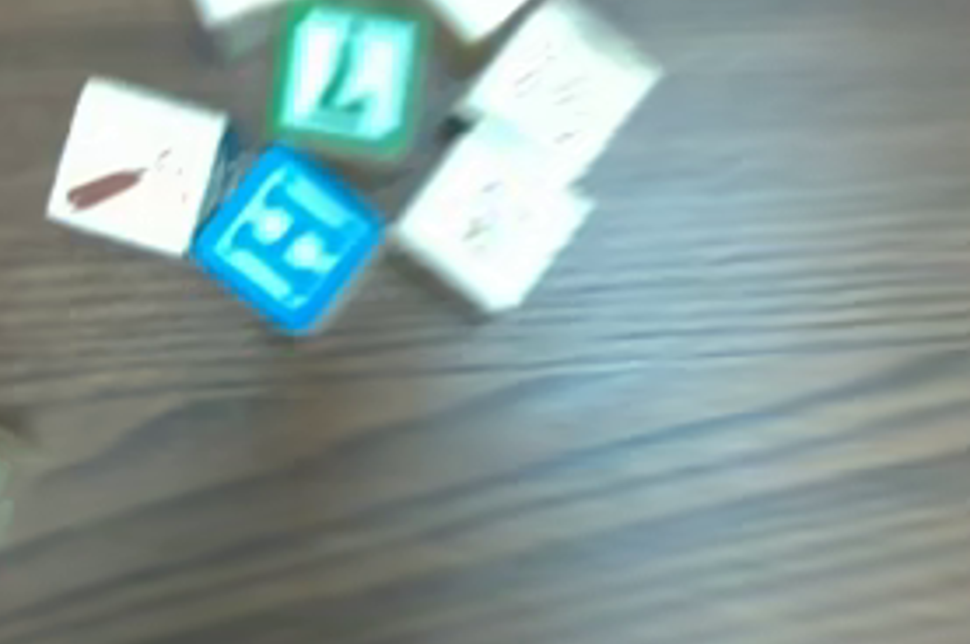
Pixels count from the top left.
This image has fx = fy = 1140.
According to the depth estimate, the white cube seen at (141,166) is 24.0 cm from the camera.
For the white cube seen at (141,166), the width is 3.2 cm.
